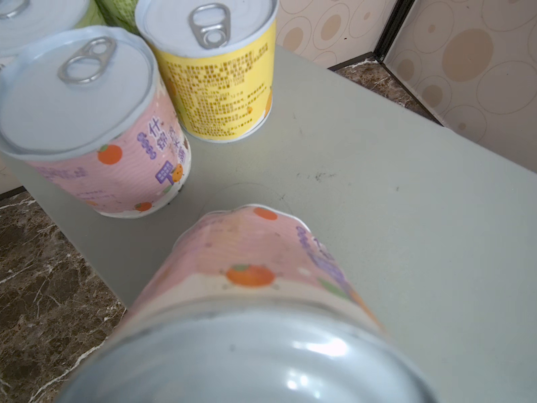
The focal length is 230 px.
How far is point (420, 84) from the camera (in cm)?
66.6
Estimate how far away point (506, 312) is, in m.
0.110
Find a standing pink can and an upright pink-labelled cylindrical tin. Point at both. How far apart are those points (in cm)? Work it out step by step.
Standing pink can: at (89, 118), depth ≈ 9.3 cm
Upright pink-labelled cylindrical tin: at (93, 139), depth ≈ 8.8 cm
Offset across the image ≈ 1.0 cm
Depth offset = 9.3 − 8.8 = 0.5 cm
Total distance = √(offset across the image² + depth offset²) = √(1.0² + 0.5²) = 1.1 cm
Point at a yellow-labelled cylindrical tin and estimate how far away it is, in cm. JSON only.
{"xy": [218, 80], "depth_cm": 11.6}
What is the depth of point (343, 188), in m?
0.141
